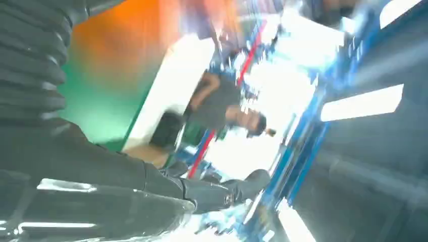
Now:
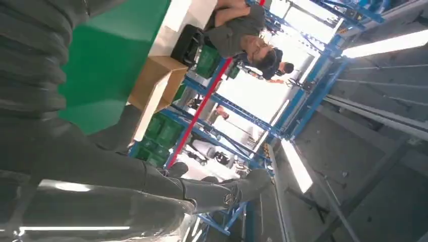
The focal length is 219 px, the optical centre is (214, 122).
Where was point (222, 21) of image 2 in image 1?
[204, 97]
